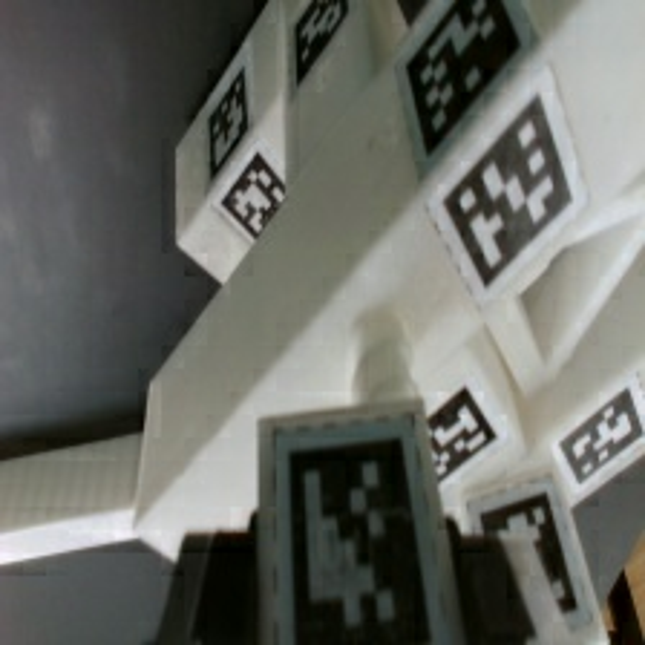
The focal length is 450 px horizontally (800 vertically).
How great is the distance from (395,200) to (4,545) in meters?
0.29

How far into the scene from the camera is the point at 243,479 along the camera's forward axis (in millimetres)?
122

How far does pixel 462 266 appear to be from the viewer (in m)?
0.10

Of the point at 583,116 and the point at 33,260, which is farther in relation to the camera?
the point at 33,260

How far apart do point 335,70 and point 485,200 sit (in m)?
0.05

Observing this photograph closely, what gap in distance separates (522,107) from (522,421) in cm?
6.7

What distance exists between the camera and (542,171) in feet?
0.29

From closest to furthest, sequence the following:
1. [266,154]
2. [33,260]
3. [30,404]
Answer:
[266,154]
[33,260]
[30,404]

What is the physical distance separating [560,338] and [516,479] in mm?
27

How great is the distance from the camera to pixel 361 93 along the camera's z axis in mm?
113

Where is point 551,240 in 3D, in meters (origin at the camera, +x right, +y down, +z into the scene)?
(0.048, -0.009, 0.098)

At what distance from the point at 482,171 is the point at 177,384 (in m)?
0.09

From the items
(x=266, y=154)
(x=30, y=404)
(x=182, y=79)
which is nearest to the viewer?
(x=266, y=154)

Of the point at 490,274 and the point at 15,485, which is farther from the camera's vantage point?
the point at 15,485

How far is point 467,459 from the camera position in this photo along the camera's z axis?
13.2 centimetres

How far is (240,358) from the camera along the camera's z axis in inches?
4.55

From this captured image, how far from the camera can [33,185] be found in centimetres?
20.4

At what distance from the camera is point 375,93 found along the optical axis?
0.355 ft

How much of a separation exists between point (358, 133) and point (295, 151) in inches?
0.98

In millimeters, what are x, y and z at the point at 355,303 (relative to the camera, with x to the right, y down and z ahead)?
(6, -2, 100)

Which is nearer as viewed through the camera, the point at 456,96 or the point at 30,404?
the point at 456,96

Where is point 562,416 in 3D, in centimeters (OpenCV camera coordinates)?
(6.7, 1.6, 13.0)

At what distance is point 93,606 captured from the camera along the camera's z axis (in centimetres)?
38.7
